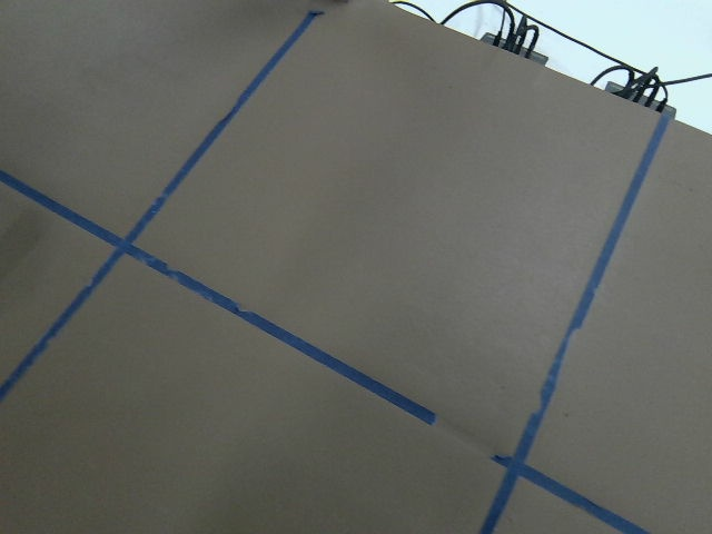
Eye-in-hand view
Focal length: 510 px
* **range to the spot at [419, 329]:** 45.1 cm
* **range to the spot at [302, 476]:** 40.2 cm
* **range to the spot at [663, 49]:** 70.7 cm
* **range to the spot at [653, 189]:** 51.1 cm
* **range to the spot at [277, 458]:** 40.7 cm
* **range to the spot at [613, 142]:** 53.2 cm
